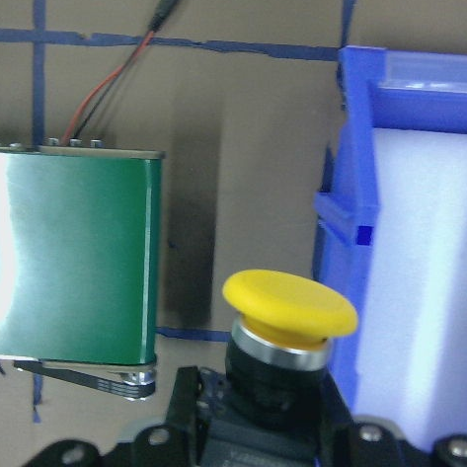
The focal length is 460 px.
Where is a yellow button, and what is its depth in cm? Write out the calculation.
Location: (291, 311)
Edges: (224, 292), (355, 330)
Span in the image = sqrt((355 - 224)^2 + (330 - 292)^2) = 136 px
True span ≈ 4.3 cm
Distance = focal length * true span / span in the image = 460 * 4.3 / 136 = 14.5 cm
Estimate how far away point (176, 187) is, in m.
0.38
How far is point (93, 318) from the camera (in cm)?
32.8
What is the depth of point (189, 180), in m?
0.38
